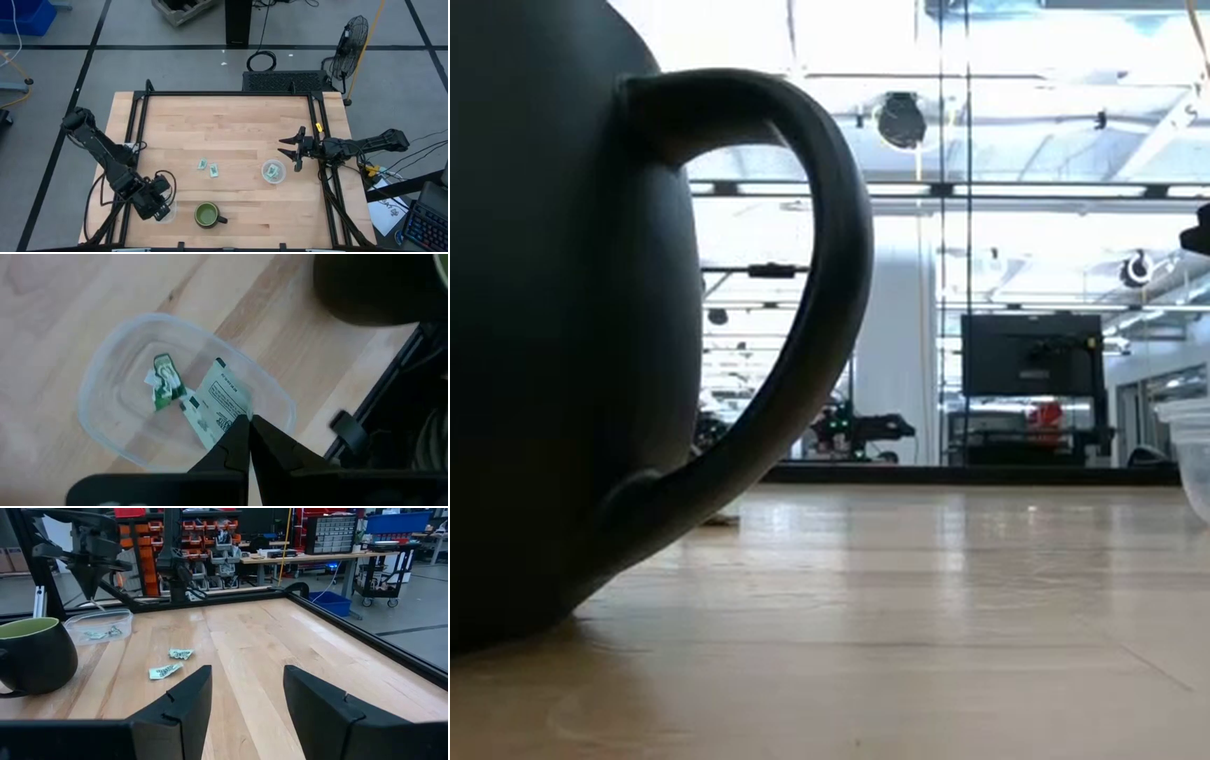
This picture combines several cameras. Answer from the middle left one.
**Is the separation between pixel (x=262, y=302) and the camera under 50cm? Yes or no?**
yes

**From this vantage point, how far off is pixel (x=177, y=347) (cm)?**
~19.3cm

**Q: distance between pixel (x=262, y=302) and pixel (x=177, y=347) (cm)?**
~8.6cm

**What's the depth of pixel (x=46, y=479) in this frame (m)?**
~0.187m

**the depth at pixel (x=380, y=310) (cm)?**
~17.1cm

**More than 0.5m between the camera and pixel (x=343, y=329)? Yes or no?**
no

